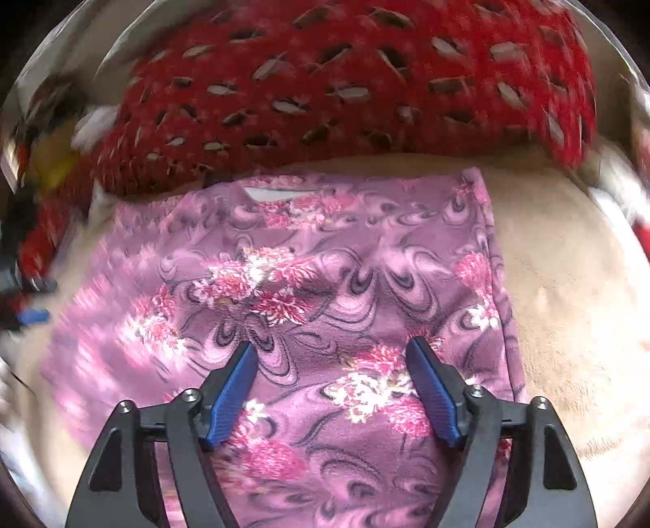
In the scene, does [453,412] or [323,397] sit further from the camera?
[323,397]

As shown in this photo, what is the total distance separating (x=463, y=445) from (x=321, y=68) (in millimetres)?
335

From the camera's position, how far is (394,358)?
0.114 metres

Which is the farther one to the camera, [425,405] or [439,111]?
[439,111]

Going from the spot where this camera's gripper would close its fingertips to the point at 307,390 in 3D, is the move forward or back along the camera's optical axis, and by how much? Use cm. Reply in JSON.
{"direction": "back", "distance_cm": 2.3}

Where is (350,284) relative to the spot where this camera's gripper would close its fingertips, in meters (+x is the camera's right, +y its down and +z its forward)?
(0.011, -0.033, 0.007)

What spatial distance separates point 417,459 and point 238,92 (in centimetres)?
39.1

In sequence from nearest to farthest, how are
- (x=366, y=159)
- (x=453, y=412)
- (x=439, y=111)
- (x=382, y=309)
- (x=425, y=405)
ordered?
(x=453, y=412), (x=425, y=405), (x=382, y=309), (x=439, y=111), (x=366, y=159)

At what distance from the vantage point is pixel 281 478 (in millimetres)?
77

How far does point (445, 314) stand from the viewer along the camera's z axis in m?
0.116

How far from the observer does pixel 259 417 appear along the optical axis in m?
0.097

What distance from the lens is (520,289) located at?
12.4 cm

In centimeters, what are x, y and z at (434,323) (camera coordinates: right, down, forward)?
(5.3, 2.3, 11.6)

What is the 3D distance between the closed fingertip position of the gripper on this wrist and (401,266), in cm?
5.8

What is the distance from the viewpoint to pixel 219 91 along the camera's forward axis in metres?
0.242

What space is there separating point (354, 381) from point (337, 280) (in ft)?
0.184

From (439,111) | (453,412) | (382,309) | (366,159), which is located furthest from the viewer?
(366,159)

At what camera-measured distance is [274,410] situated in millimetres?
99

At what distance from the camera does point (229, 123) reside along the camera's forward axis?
0.283 meters

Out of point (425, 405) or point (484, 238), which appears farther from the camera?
point (484, 238)

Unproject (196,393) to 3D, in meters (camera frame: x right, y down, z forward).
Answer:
(-0.048, 0.041, 0.073)

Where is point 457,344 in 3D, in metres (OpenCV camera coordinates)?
(0.063, 0.033, 0.108)

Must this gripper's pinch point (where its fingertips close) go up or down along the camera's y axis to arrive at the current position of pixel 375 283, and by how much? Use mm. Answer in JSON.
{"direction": "up", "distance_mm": 33}

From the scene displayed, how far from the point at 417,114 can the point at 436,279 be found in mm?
222

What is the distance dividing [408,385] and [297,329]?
62 mm

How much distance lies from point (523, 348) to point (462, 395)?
6.8 centimetres

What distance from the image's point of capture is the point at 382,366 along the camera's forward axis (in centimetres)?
11.2
